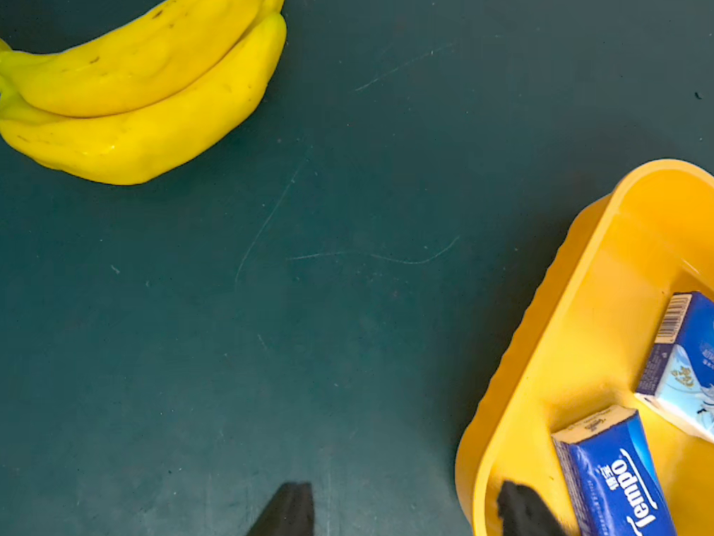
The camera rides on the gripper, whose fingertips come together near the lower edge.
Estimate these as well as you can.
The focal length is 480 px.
The shallow yellow-orange plastic storage box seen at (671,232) sits on which side of the fingers, left or right?
a) right
b) left
Answer:
a
How far is the shallow yellow-orange plastic storage box in front of your fingers, counting only the direction they point?
a) 150mm
b) 233mm
Answer:
b
